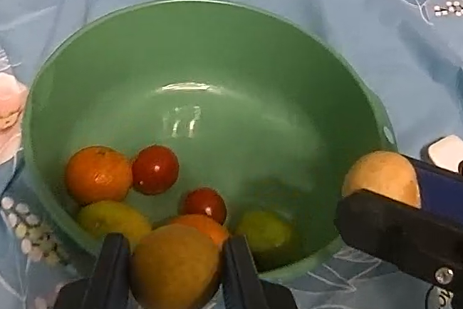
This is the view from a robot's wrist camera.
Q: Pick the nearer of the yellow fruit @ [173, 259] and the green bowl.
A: Pretty sure it's the yellow fruit.
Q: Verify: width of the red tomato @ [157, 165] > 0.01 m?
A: Yes.
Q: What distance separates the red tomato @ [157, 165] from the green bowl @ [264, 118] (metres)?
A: I get 0.101 m.
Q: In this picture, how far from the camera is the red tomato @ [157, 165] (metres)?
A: Approximately 0.271 m.
